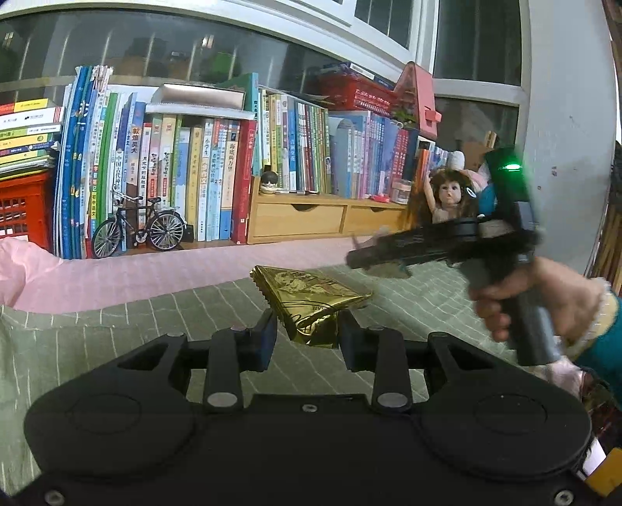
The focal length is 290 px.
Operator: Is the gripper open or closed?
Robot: The gripper's jaws are partly open, with a gold packet between them.
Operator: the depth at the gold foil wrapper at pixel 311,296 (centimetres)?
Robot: 14.4
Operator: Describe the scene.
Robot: A black gripper is over a bed with green striped and pink fabric, with a shiny gold packet at its jaws. Behind it are rows of books, a small model bicycle, a doll and wooden drawers beneath windows. On the right, a person's hand holds a dark device with a green light.
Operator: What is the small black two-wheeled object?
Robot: It is a model bicycle.
